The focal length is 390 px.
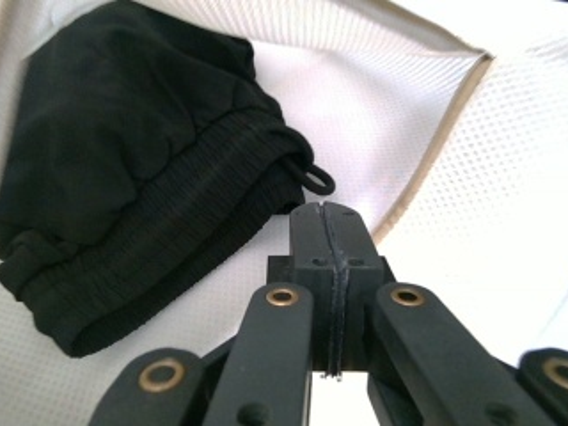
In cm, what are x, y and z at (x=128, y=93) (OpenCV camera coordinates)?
(-8.7, -6.7, 21.3)

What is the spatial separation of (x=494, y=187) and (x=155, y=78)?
20.5 cm

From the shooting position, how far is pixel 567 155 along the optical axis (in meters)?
0.23

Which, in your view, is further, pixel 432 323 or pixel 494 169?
pixel 494 169

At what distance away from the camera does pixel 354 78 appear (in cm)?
28.3

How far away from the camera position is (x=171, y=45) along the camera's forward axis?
0.761ft

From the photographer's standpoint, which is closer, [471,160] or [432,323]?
[432,323]

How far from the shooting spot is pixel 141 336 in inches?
7.81

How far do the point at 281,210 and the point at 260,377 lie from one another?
18.0 cm

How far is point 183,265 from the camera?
211mm

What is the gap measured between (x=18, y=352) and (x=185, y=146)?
13.9 cm

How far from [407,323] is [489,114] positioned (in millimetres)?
227

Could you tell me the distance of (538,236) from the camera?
20.5 cm

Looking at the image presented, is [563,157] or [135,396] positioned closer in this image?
[135,396]

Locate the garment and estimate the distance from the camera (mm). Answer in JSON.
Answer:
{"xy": [137, 160], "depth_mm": 209}

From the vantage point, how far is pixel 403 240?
21.2 cm

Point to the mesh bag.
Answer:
(528, 178)

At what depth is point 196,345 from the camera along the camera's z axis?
7.56 inches

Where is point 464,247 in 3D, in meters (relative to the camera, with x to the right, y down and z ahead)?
(0.096, 0.018, 0.205)
